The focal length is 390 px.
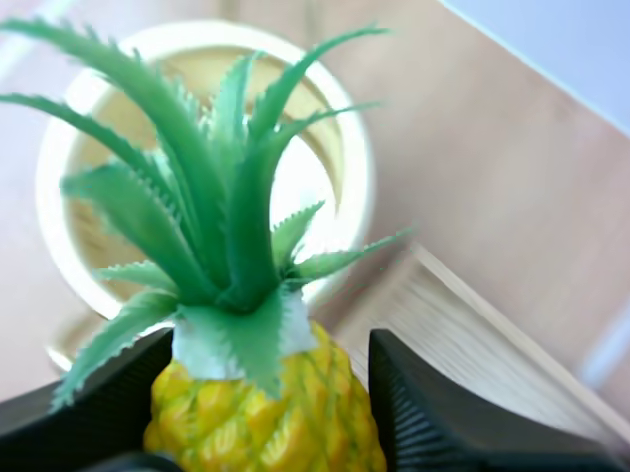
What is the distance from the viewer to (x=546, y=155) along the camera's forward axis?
25.0cm

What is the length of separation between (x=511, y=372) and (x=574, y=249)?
0.287 ft

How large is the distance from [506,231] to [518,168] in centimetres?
4.3

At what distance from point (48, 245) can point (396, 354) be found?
0.886 ft

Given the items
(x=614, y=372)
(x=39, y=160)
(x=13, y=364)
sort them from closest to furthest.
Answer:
1. (x=614, y=372)
2. (x=13, y=364)
3. (x=39, y=160)

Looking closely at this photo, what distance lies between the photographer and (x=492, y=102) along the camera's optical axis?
0.847 feet

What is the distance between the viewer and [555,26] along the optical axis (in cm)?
25.8

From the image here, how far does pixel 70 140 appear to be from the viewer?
0.202 metres

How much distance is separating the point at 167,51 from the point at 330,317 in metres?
0.177

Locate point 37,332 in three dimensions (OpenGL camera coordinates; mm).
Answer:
(-188, -65, -262)

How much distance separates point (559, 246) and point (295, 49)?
0.648ft

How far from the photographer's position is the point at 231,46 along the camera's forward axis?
0.199 metres

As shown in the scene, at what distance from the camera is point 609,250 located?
239 mm

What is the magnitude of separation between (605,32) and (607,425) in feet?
0.803

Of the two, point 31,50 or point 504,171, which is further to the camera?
point 31,50

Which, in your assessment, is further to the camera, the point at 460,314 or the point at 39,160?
the point at 39,160

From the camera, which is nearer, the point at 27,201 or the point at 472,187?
the point at 472,187

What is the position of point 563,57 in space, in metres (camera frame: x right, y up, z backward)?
(0.164, 0.118, -0.253)

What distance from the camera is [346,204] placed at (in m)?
0.182

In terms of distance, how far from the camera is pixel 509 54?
0.261 m

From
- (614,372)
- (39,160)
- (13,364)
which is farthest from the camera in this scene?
(39,160)

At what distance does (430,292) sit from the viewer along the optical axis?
0.236m

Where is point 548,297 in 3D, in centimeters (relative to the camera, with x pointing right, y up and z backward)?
(14.5, -3.8, -23.8)
